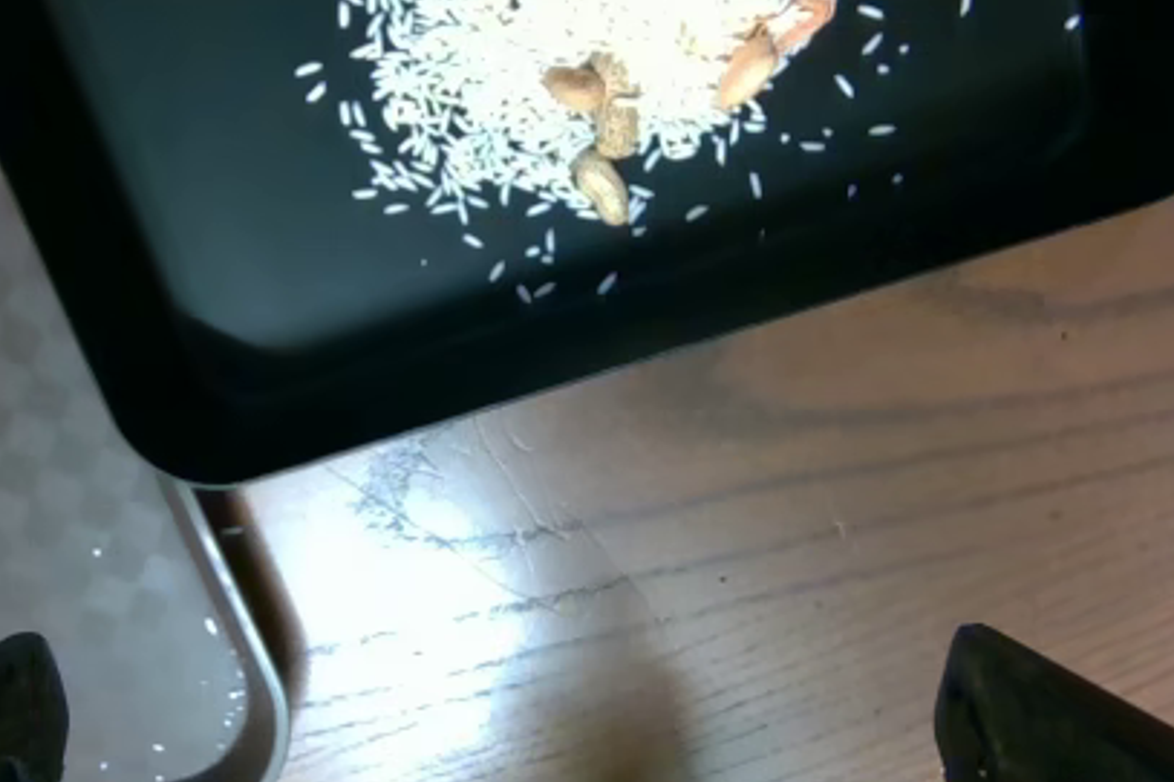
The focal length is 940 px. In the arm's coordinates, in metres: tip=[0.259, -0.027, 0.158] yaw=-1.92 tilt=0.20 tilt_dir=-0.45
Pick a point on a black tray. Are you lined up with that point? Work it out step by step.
Black tray: pixel (295, 327)
Spot straight below the gripper: (472, 374)
Error right in the picture ≈ -0.049 m
Error up in the picture ≈ 0.008 m
Picture right, in the arm's axes = (cos(yaw), sin(yaw)) = (cos(-1.92), sin(-1.92)) = (-0.342, -0.940)
Picture up, in the arm's axes = (-sin(yaw), cos(yaw)) = (0.940, -0.342)
Move = error right × picture right + error up × picture up = -0.049 × (-0.342, -0.940) + 0.008 × (0.940, -0.342) = (0.024, 0.043) m
Goal = tip + move = (0.259, -0.027) + (0.024, 0.043) = (0.283, 0.016) m
Distance to move = √(0.024² + 0.043²) = 0.049 m
Lined up (within 0.02 m)? 0.049 ≥ 0.02, so no
